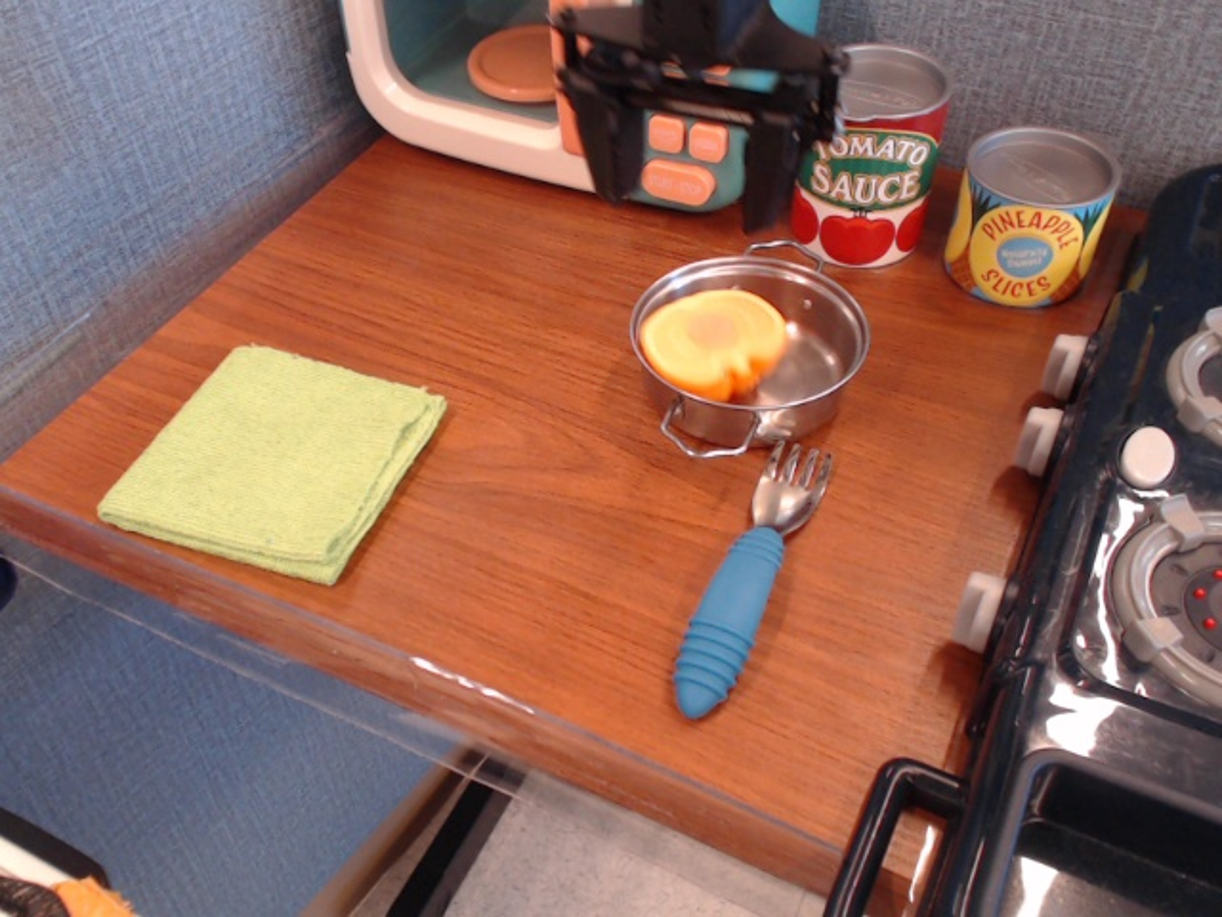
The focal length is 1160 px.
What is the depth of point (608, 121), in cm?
39.6
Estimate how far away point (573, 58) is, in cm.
39.9
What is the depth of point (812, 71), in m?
0.358
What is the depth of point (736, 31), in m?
0.369
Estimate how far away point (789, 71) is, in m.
0.360
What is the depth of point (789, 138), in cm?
37.1
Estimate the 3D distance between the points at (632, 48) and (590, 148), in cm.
4.3
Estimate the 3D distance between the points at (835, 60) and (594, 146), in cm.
9.0
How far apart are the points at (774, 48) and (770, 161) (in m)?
0.035
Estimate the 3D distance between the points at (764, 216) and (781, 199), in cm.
1.0
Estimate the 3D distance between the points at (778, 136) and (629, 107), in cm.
6.4
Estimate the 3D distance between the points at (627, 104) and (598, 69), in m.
0.016
